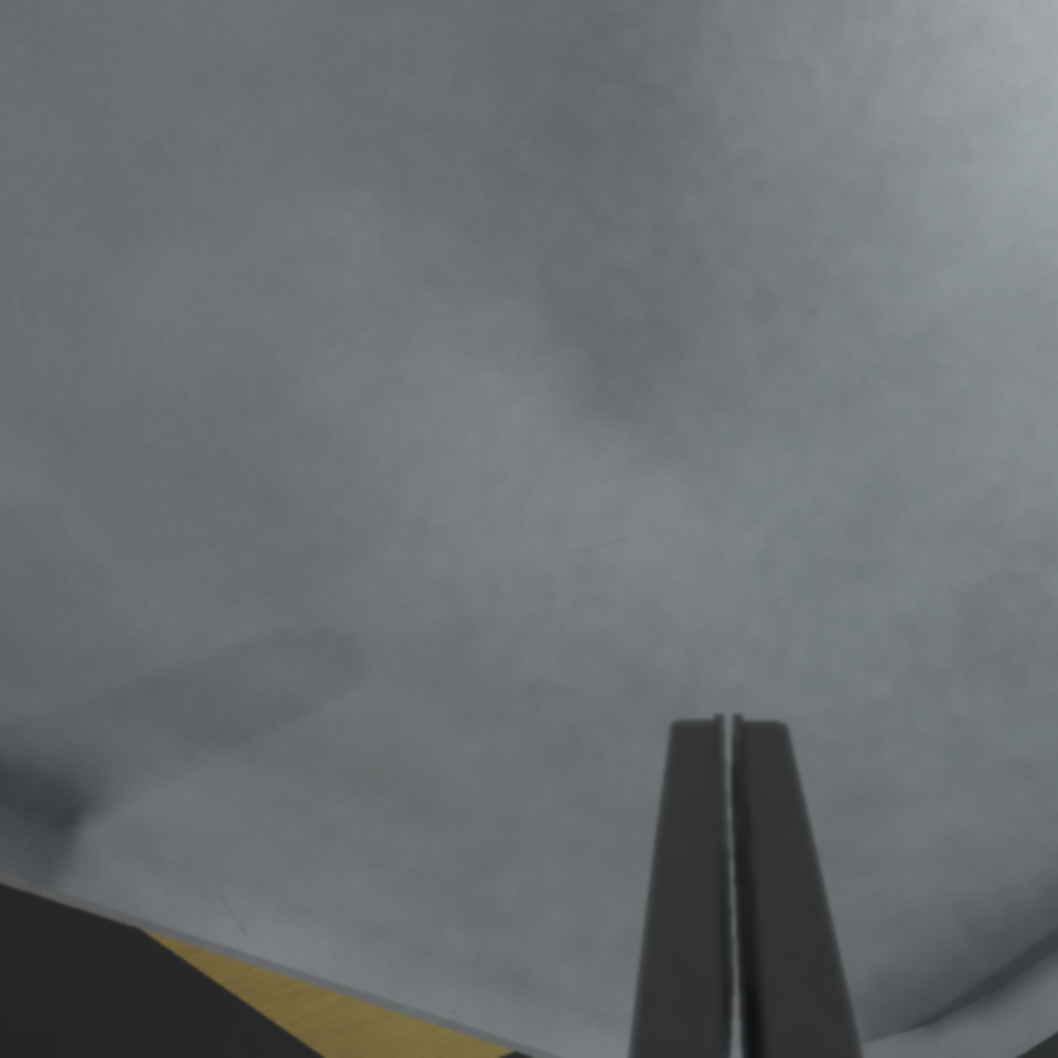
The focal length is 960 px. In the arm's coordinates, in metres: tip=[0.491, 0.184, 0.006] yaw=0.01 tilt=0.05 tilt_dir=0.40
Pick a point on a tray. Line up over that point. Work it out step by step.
Tray: pixel (653, 472)
Spot straight below the gripper: (701, 500)
Error right in the image ~ -0.007 m
Error up in the image ~ 0.006 m
Image right, in the arm's axes = (cos(yaw), sin(yaw)) = (cos(0.01), sin(0.01)) = (1.000, 0.010)
Image up, in the arm's axes = (-sin(yaw), cos(yaw)) = (-0.010, 1.000)
Move = error right * image right + error up * image up = -0.007 * (1.000, 0.010) + 0.006 * (-0.010, 1.000) = (-0.007, 0.006) m
Goal = tip + move = (0.491, 0.184) + (-0.007, 0.006) = (0.484, 0.190) m
Distance to move = sqrt((-0.007)**2 + 0.006**2) = 0.009 m
Lined up before the move (within 0.02 m)? 0.009 < 0.02, so yes
